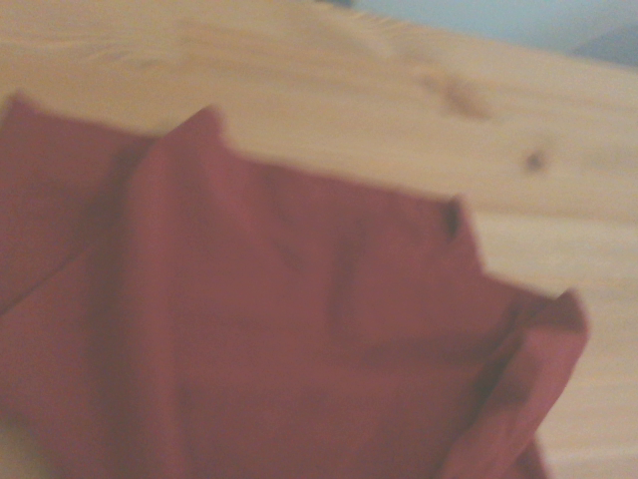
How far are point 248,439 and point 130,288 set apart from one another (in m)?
0.086

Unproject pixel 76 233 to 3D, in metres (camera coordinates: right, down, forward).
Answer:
(-0.113, -0.007, 0.286)

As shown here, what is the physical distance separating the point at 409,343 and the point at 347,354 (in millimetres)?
38

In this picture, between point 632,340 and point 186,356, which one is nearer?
point 186,356

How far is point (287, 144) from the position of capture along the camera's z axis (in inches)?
14.24

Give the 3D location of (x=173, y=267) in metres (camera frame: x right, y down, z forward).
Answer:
(-0.069, 0.010, 0.294)

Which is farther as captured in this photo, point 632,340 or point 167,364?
point 632,340

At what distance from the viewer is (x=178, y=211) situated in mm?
310

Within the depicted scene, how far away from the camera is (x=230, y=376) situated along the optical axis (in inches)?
10.84

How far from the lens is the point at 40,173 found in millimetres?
293

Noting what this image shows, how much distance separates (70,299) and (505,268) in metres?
0.254

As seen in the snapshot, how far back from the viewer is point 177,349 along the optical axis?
0.898 feet

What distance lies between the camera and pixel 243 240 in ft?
1.042

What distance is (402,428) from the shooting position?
300 millimetres

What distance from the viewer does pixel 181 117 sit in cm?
34.2

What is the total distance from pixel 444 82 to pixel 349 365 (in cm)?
23.6

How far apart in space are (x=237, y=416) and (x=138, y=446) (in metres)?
0.044

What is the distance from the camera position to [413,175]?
389 millimetres

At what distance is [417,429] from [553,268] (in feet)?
0.526

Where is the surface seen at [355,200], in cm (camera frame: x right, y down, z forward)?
(2.4, -2.8, 36.2)
